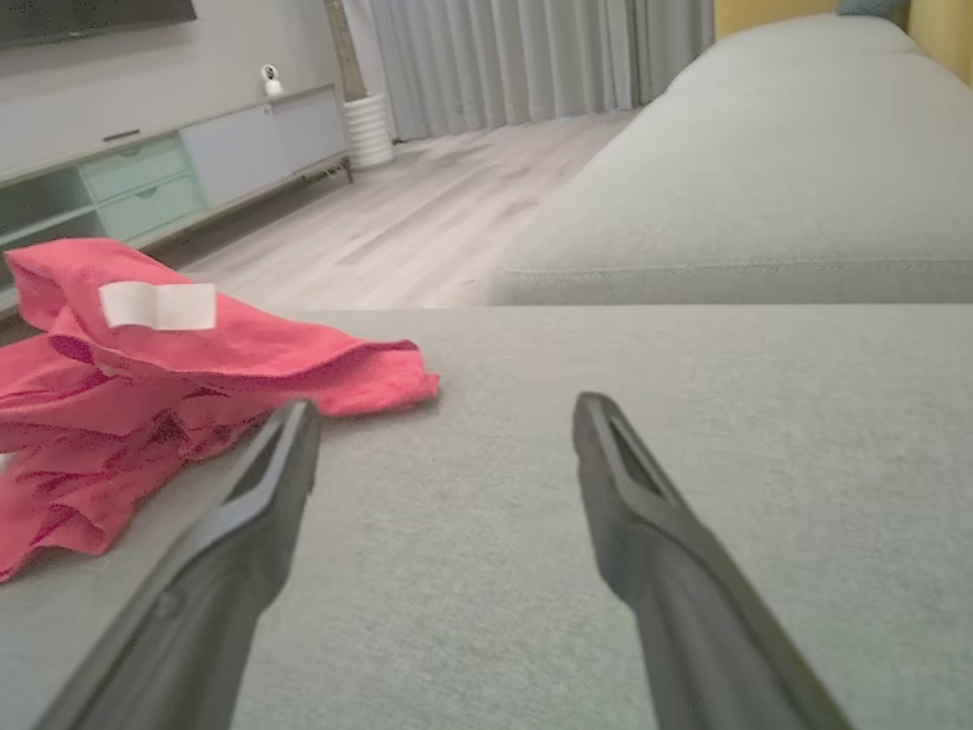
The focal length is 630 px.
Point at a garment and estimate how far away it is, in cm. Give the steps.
Position in the image: (157, 394)
Endpoints: (47, 243), (160, 486)
Span in pixels = sqrt((160 - 47)^2 + (486 - 243)^2) = 268 px
True span ≈ 14.9 cm
Depth = focal length * true span / span in pixels = 630 * 14.9 / 268 = 35.0 cm
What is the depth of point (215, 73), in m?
3.014
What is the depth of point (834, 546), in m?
0.208
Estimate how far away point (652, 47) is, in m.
3.385
